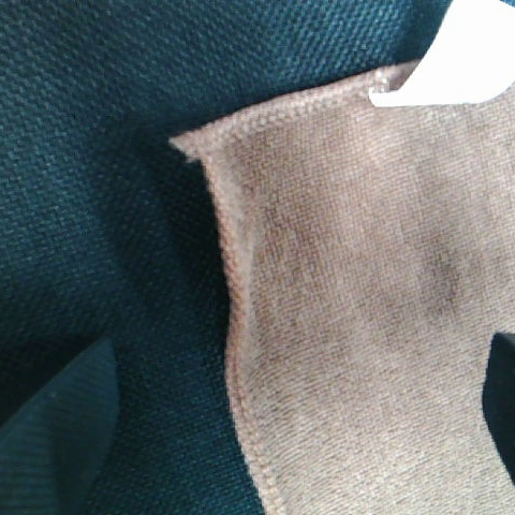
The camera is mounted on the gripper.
is the big light-brown soft towel at (392,236) left of the jaws
nope
How far is the big light-brown soft towel at (392,236) beyond where the jaws currently end, along the gripper axis (mm)? A rough figure will do. Tell me briefly.
The big light-brown soft towel at (392,236) is 25 millimeters ahead.
In the robot's wrist image, does the tool tip move up or down to aim at the big light-brown soft towel at (392,236)? Tell me briefly.
Up.
